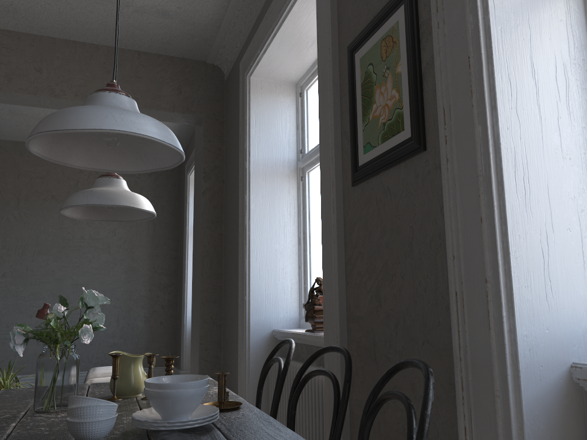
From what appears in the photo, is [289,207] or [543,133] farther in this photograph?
[289,207]

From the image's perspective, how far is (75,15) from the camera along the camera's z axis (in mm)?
3900

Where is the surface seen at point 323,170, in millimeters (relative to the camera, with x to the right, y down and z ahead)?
(35, -228, 2333)

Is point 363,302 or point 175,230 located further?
point 175,230

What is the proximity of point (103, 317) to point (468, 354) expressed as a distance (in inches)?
50.4

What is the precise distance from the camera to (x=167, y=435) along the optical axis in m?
1.35

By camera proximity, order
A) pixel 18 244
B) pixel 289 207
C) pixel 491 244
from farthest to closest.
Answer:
pixel 18 244 → pixel 289 207 → pixel 491 244

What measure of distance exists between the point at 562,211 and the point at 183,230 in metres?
6.16

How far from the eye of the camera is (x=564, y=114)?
4.62 feet

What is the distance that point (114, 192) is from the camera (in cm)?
200

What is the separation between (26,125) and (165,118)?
8.68ft

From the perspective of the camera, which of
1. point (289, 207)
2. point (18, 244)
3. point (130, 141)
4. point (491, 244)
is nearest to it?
point (491, 244)

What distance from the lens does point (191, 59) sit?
4.62 metres

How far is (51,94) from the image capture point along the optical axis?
4.13 meters

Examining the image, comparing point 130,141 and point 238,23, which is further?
point 238,23

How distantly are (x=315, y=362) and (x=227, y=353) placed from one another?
4.62 ft

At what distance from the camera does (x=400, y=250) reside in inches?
68.3

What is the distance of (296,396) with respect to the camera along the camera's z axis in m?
1.89

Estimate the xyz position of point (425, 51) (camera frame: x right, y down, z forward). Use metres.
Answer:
(0.36, -0.55, 1.65)

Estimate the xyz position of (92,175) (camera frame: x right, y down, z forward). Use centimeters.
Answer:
(-308, -62, 701)

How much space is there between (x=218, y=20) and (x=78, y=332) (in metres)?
3.02

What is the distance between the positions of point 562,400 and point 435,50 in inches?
40.3

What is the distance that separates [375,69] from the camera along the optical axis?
6.38 feet
